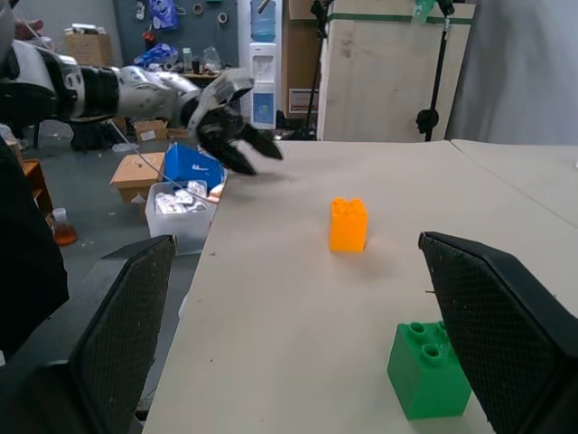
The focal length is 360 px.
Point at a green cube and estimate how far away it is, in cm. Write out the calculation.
Pixel: (428, 369)
Edge pixels: (405, 323), (444, 417)
Size in the image = √((444 - 405)² + (417 - 323)²) = 102 px
True size ≈ 5.1 cm
Distance from the camera = focal length · true size / size in the image = 360 · 5.1 / 102 = 18.0 cm
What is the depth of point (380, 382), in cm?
20.8
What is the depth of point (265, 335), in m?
0.24
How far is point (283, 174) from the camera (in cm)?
50.2
